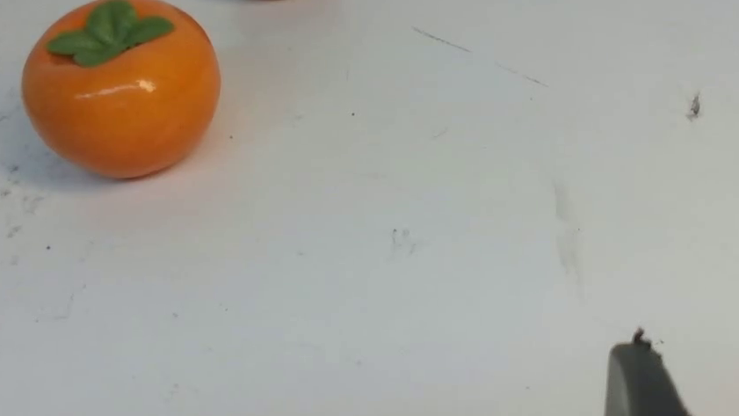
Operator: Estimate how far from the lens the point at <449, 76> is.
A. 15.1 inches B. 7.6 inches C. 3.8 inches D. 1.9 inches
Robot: A.
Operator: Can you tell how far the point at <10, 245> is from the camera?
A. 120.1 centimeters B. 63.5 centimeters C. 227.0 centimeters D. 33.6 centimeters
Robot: D.
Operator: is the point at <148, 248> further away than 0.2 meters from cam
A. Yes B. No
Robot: A.
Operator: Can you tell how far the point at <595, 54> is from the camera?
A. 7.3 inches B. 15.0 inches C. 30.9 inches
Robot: B.
